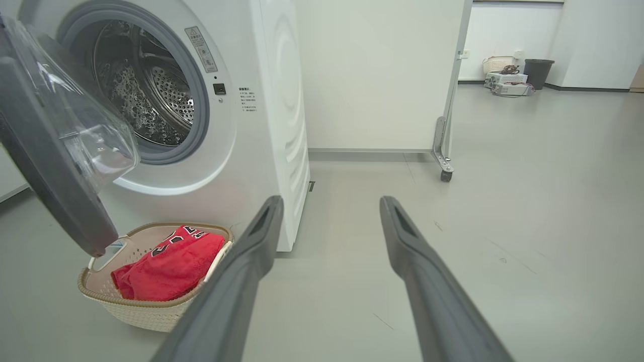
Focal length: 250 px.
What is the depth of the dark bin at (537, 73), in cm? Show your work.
Real size ~ 22.8 cm
Opposite edges: (523, 72), (547, 75)
Size in the image = sqrt((547 - 523)**2 + (75 - 72)**2) = 24 px
Depth = focal length * real size / size in the image = 250 * 22.8 / 24 = 237.5 cm
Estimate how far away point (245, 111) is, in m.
0.49
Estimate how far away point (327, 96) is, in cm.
105.5
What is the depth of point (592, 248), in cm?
60.1
